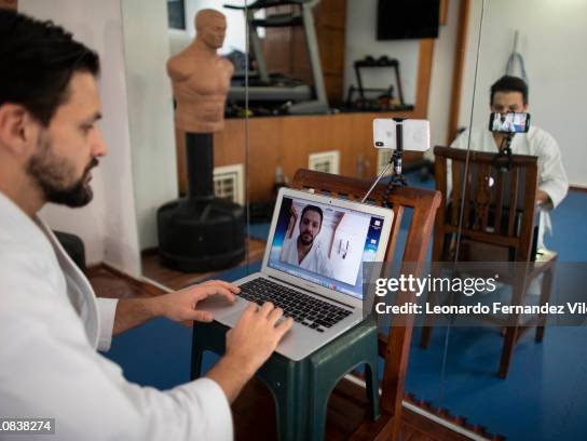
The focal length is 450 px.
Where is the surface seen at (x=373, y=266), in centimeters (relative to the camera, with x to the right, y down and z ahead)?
(19, 11, 104)

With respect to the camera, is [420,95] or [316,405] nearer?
[316,405]

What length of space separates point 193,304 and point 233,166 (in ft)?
6.43

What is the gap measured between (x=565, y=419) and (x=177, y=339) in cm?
156

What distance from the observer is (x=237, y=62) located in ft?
8.62

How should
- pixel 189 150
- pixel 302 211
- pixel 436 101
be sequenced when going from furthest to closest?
pixel 189 150, pixel 436 101, pixel 302 211

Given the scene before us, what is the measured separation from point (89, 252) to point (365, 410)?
2246 mm

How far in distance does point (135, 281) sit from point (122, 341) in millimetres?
697

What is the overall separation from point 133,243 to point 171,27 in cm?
129

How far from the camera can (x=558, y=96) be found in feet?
4.18

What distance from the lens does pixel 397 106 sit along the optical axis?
155cm

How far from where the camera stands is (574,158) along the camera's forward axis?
1299 mm

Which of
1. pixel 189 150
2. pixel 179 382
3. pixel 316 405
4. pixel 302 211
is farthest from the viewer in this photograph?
pixel 189 150

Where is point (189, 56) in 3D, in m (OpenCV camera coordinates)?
(-0.58, -0.91, 2.52)

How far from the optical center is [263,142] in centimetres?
264

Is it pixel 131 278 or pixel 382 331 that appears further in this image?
pixel 131 278

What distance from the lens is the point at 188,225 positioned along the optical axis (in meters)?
2.69

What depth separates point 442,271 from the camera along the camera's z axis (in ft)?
5.38

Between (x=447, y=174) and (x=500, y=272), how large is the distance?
0.41 meters

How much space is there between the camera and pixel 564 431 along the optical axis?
137 centimetres

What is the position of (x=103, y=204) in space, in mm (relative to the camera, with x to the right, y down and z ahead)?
(-1171, -96, 2805)

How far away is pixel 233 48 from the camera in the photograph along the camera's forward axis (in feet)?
8.34

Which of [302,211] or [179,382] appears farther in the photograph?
[179,382]
